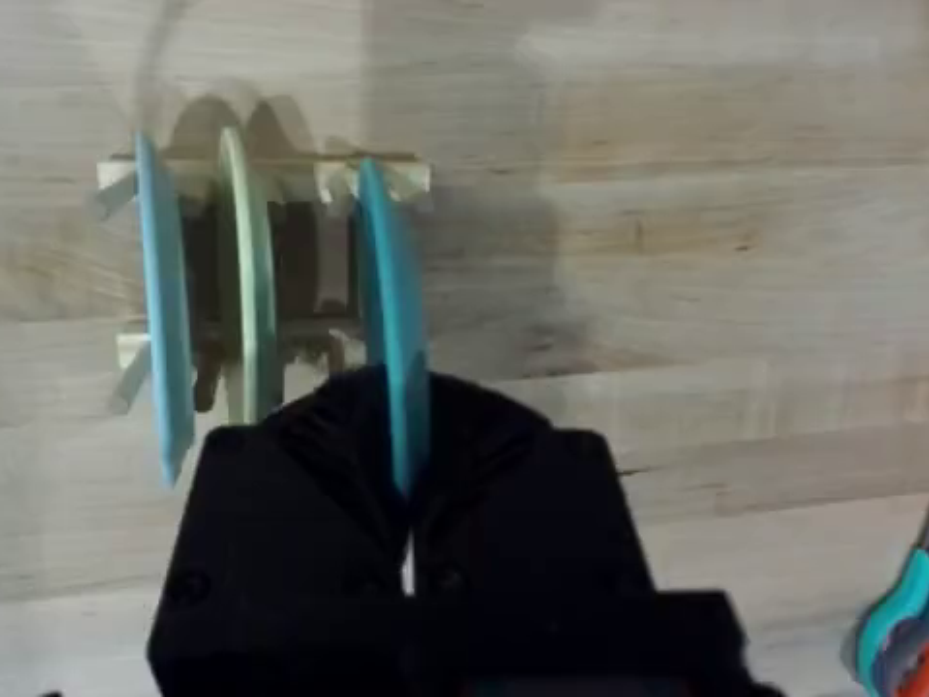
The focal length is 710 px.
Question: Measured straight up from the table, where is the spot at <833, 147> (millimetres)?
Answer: Its height is 0 millimeters.

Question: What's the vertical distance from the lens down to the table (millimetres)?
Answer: It's 298 millimeters up.

